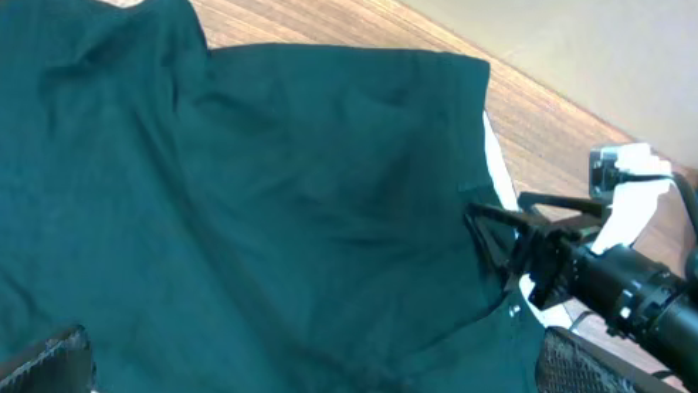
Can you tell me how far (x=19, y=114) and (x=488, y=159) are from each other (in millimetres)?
418

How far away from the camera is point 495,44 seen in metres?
0.519

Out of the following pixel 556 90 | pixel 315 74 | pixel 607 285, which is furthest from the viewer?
pixel 556 90

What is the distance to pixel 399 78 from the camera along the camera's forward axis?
0.460m

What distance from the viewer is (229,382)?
31.6cm

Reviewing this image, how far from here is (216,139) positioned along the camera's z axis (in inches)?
14.04

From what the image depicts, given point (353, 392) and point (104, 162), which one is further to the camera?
point (353, 392)

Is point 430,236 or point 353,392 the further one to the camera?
point 430,236

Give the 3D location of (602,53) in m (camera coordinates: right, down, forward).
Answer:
(0.268, -0.152, 0.500)

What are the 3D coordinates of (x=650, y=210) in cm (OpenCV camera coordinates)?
(22.6, 1.0, 35.9)

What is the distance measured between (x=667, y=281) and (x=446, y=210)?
7.02 inches

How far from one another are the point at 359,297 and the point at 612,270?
0.186 meters

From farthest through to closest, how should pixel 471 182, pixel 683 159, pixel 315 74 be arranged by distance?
pixel 683 159 > pixel 471 182 > pixel 315 74

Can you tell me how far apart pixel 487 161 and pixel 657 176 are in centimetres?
16.4

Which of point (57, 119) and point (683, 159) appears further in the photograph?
point (683, 159)

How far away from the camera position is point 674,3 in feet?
1.404

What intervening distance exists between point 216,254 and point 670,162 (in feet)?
2.046

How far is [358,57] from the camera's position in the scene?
44.3cm

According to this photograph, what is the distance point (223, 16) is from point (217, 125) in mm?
105

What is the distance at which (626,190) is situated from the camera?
1.111ft

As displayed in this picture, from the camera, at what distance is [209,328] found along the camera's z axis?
319 mm

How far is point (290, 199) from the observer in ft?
1.226

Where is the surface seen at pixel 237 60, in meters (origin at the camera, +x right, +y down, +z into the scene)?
(-0.095, -0.116, 0.383)
